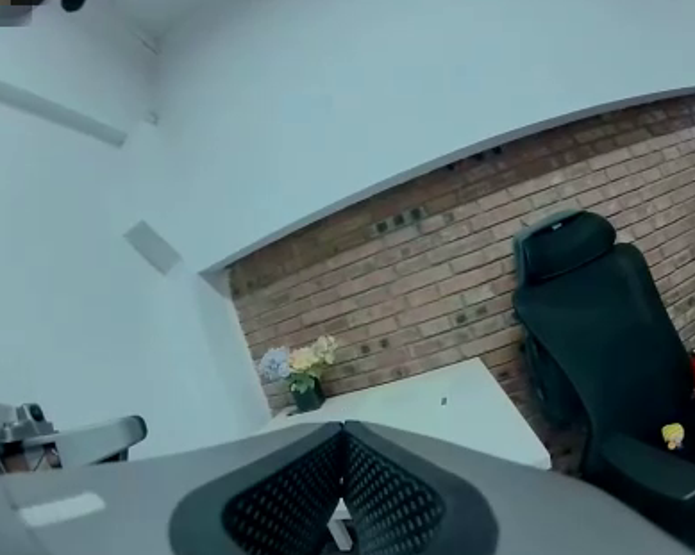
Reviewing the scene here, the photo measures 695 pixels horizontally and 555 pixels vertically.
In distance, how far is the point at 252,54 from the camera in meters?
0.99

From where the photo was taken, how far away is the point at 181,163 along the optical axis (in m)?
1.07

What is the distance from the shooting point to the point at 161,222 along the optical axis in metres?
1.00

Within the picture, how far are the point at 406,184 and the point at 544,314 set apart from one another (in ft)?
2.08

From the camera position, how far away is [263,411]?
1042 millimetres

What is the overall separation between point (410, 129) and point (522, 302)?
64.2 cm

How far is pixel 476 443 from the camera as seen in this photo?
42.4cm

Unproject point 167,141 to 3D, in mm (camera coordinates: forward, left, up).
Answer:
(1104, 882, 676)

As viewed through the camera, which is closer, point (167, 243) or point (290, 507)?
point (290, 507)

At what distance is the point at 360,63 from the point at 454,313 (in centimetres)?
98.4

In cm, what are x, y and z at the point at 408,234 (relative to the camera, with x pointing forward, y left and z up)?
(95.5, -21.9, 15.5)

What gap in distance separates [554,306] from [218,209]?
1.21 meters

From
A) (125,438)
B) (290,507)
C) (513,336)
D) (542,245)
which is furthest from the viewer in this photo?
(513,336)

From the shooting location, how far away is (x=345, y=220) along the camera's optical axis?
1.02m

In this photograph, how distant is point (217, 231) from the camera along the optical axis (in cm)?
100.4

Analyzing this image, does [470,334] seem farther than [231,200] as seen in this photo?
No

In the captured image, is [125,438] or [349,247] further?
[349,247]

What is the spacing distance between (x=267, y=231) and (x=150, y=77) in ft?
4.56

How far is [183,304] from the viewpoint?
38.53 inches

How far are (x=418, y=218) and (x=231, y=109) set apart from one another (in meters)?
0.91

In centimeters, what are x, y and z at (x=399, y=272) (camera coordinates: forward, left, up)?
(96.0, -18.7, 2.0)

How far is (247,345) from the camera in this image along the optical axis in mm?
1128

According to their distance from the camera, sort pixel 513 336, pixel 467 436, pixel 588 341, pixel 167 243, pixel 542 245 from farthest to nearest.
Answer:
pixel 167 243 > pixel 513 336 > pixel 542 245 > pixel 588 341 > pixel 467 436
